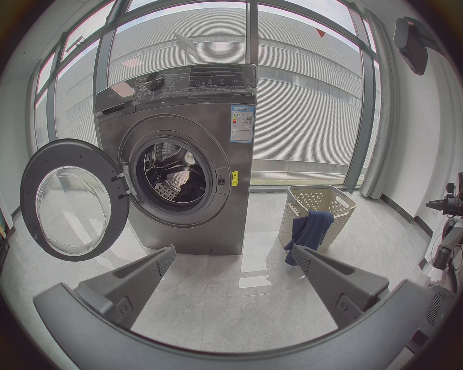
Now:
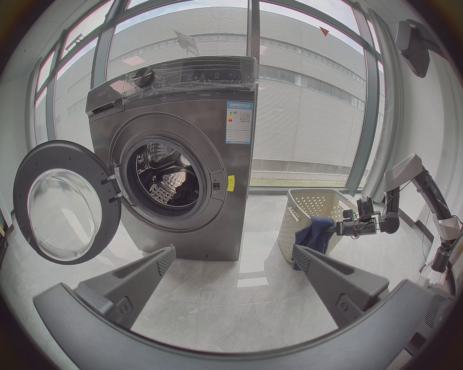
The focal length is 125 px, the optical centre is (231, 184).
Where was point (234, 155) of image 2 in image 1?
[238, 153]
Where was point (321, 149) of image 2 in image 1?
[318, 148]
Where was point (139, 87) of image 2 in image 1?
[150, 91]
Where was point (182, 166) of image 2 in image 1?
[186, 165]
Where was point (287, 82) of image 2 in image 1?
[285, 81]
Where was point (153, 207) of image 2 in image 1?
[160, 203]
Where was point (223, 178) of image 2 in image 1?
[228, 174]
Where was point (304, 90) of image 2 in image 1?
[302, 90]
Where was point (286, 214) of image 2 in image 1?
[286, 210]
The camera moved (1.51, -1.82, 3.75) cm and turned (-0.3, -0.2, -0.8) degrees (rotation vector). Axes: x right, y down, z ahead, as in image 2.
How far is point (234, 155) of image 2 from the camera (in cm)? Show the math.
In image 1: (238, 153)
Lens distortion: small
Corrected for the turn = (238, 153) rotated by (0.3, 0.2, 0.8) degrees = (239, 152)
Shift in x = 239 − 234 = 5 px, too small to triangulate
Depth by eye ≈ 34.3 cm
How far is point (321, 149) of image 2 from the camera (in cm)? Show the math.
In image 1: (318, 148)
Lens distortion: too large to triangulate
Depth by eye ≈ 113.0 cm
